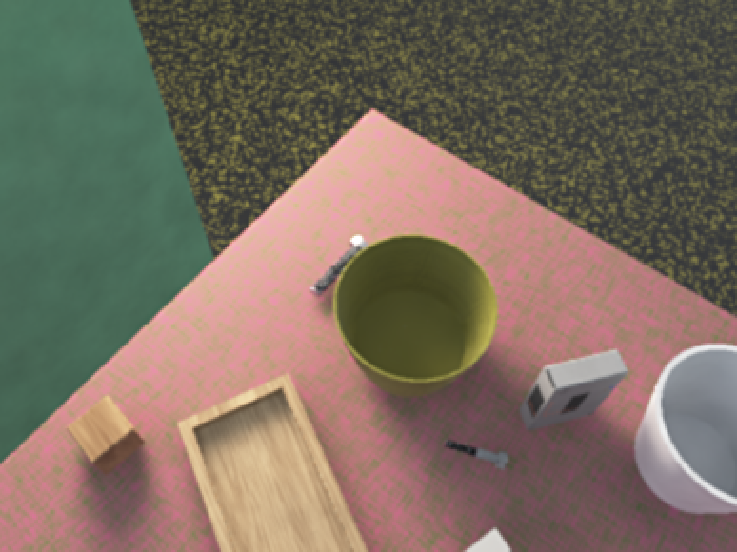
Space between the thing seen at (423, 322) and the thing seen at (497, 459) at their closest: 0.030 m
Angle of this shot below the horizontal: 60 deg
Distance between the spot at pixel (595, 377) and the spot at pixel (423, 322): 0.128 m
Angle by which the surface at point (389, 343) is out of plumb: 90 deg
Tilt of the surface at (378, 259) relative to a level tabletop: 79 deg
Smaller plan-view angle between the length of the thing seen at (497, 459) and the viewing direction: 76 deg
